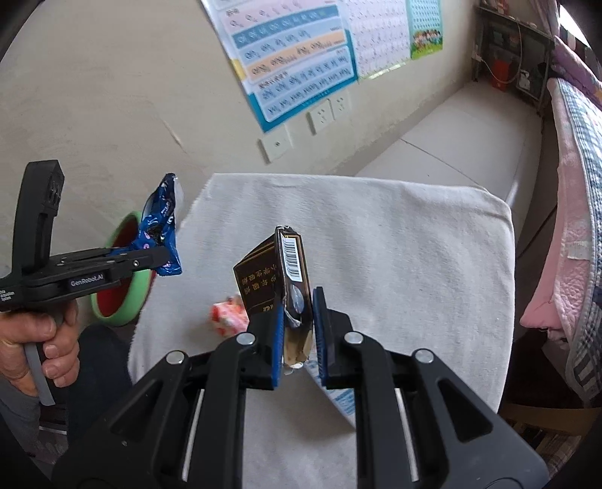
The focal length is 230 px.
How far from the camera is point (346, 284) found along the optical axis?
266 millimetres

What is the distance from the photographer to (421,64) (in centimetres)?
76.4

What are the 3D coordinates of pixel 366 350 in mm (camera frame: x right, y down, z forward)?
(23, 39, 69)

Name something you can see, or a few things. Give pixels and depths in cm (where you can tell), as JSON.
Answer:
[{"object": "bin", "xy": [139, 293], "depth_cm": 31.1}, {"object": "wrapper", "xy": [159, 225], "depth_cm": 20.2}, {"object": "dark brown cigarette box", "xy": [274, 274]}, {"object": "pink quilt", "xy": [576, 195]}, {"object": "poster", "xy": [297, 57], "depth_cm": 47.2}, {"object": "pink-red packet", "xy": [227, 314], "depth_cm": 24.7}]

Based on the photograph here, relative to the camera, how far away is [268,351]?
7.4 centimetres

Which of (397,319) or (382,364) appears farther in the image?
(397,319)

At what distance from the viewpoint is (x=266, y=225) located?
0.342 metres

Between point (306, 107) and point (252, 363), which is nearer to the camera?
point (252, 363)

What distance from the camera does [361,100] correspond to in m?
0.709

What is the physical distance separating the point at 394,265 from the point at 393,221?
62 mm

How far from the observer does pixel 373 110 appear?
0.777 m

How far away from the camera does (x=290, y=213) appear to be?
34.1cm

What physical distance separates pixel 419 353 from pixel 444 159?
42.75 inches

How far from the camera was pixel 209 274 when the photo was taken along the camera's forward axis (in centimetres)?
32.3

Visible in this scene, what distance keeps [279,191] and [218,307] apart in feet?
0.672

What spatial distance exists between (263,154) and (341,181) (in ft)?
1.149

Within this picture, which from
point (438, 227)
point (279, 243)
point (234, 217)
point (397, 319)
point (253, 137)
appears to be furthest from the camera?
point (253, 137)

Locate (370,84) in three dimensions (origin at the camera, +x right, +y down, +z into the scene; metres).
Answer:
(0.259, -0.550, 0.679)
